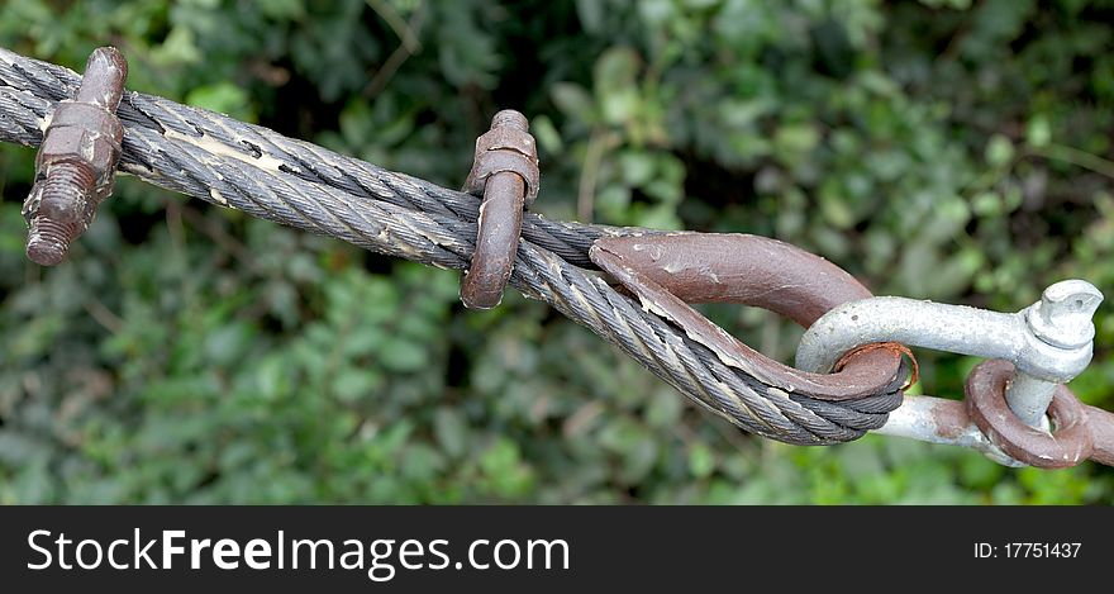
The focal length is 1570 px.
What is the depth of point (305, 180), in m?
0.472
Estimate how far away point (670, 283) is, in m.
0.477
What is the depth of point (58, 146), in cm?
45.1
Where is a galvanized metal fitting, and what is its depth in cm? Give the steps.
Location: (971, 333)
Edges: (799, 346), (1090, 348)
Span in pixels = √((1090 - 799)² + (348 - 346)²) = 291 px
Real span ≈ 8.5 cm
Depth = focal length · real span / span in pixels = 1570 · 8.5 / 291 = 45.9 cm
